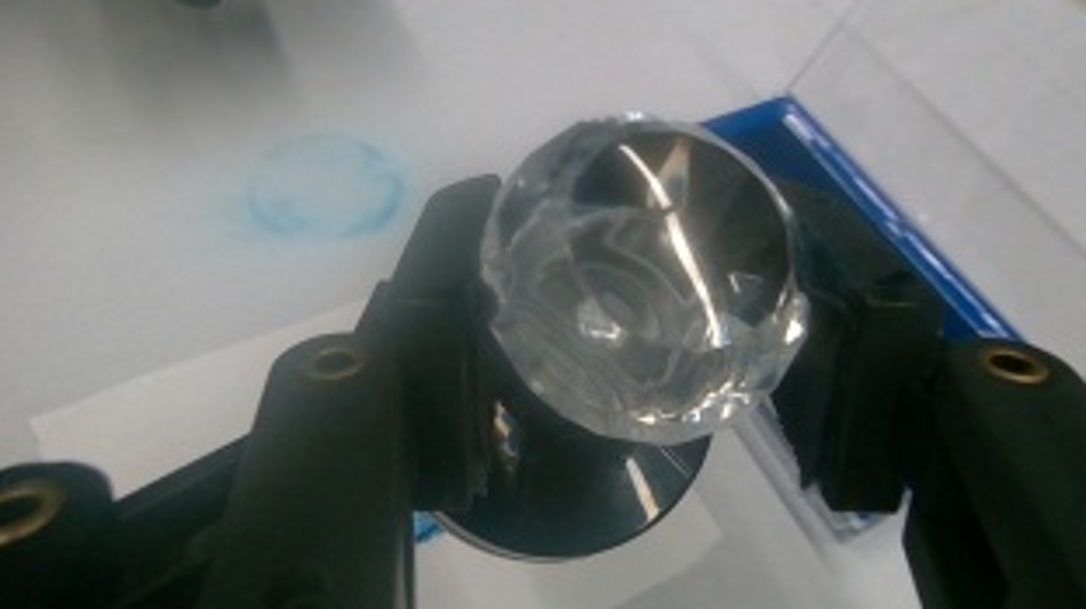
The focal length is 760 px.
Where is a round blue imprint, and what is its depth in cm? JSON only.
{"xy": [325, 182], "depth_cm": 25.0}
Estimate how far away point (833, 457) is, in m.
0.081
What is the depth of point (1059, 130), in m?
0.323
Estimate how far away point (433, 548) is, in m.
0.186
